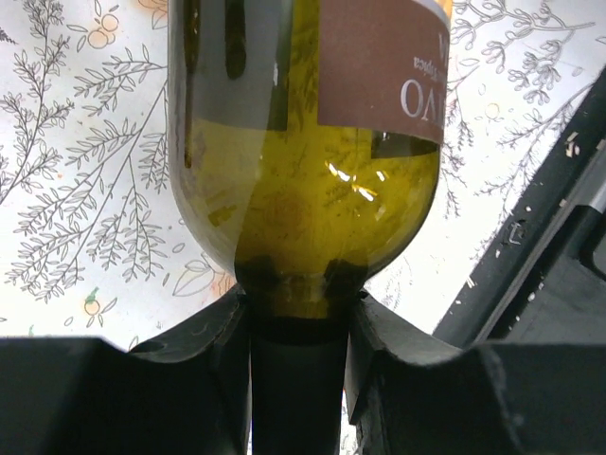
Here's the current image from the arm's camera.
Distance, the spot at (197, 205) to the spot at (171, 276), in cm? ~12.3 centimeters
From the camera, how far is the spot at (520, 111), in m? ~0.218 meters
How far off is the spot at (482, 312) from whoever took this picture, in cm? ~23.7 centimeters
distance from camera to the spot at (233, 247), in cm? ~9.5 centimeters
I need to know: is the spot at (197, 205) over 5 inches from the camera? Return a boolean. False
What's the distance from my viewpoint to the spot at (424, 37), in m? ~0.088 meters
